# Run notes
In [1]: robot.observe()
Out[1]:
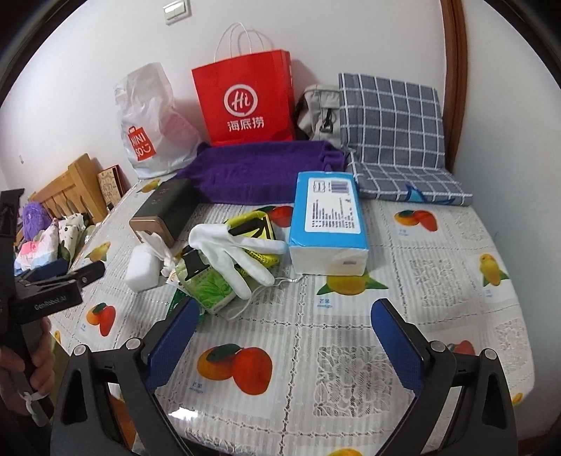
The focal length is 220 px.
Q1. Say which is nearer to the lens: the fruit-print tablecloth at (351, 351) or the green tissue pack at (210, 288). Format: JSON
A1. {"value": "fruit-print tablecloth"}

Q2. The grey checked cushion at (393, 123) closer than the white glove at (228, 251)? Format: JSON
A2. {"value": false}

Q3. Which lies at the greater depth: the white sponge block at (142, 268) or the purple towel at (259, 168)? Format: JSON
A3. {"value": "purple towel"}

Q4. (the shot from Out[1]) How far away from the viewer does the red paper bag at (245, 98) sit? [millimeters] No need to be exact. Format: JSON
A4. {"value_mm": 427}

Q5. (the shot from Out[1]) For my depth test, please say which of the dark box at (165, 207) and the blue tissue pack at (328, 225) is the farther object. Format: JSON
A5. {"value": "dark box"}

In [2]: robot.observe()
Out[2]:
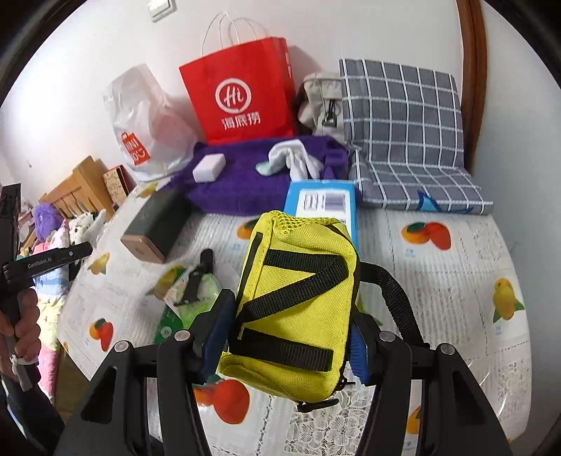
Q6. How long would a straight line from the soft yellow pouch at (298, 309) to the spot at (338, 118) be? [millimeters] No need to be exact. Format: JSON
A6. {"value_mm": 420}

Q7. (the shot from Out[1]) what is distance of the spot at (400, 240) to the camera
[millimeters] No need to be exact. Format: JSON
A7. {"value_mm": 287}

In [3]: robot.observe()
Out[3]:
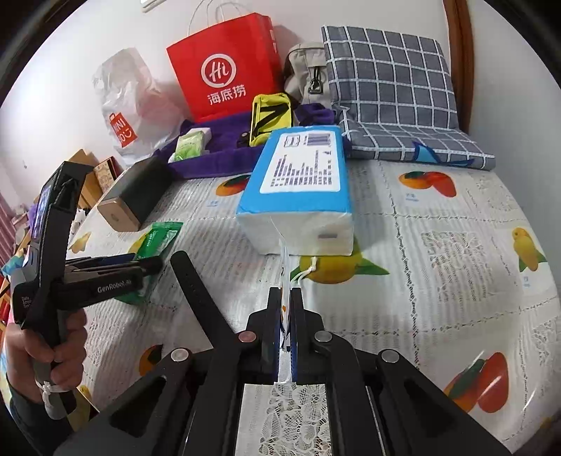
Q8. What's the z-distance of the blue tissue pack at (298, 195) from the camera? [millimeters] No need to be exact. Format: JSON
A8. {"value_mm": 158}

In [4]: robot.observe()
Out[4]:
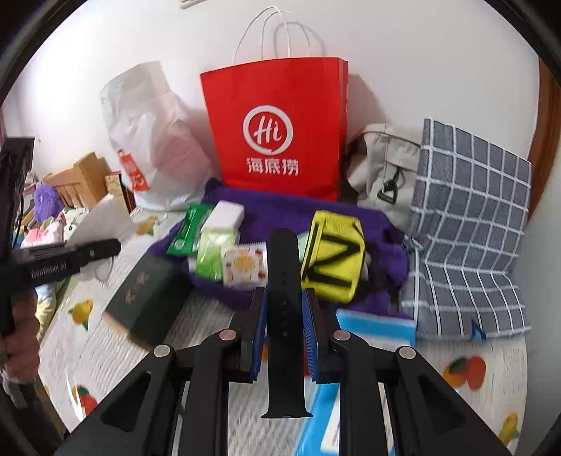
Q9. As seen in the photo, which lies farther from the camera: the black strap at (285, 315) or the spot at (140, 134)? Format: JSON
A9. {"value": "spot at (140, 134)"}

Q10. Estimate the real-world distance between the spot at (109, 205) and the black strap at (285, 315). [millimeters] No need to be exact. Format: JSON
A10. {"value_mm": 193}

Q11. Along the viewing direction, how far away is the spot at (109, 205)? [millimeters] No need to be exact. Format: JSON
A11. {"value_mm": 159}

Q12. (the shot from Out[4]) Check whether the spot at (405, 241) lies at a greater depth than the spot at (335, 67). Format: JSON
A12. {"value": true}

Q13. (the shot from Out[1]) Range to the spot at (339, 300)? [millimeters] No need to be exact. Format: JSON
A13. {"value_mm": 235}

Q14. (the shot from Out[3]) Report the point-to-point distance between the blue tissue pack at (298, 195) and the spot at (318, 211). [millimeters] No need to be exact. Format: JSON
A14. {"value_mm": 22}

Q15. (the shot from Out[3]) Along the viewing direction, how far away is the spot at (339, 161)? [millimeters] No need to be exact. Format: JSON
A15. {"value_mm": 180}

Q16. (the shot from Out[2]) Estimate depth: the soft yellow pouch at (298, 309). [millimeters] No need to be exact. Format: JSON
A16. {"value_mm": 96}

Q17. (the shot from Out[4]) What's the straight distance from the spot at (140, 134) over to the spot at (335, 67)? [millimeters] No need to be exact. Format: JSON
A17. {"value_mm": 329}

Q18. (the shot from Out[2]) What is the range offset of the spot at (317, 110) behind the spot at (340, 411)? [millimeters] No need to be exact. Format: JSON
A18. {"value_mm": 253}

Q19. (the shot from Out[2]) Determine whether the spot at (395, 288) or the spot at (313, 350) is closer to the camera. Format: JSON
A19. {"value": "spot at (313, 350)"}

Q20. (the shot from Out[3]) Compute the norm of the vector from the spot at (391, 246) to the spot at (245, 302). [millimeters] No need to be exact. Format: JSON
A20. {"value_mm": 136}

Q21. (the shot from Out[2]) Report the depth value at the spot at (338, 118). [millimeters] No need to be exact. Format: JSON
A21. {"value_mm": 389}

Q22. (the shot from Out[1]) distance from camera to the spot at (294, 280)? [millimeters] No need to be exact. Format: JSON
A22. {"value_mm": 263}

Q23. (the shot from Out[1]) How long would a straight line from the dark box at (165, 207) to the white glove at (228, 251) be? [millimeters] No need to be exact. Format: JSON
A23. {"value_mm": 159}

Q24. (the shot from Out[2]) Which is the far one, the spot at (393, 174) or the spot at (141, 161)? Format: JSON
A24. {"value": "spot at (141, 161)"}

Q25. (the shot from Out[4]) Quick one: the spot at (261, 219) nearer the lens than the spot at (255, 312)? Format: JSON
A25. {"value": false}

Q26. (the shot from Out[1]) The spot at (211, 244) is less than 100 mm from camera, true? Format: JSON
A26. {"value": false}

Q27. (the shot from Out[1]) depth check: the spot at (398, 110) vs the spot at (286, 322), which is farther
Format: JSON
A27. {"value": "spot at (398, 110)"}

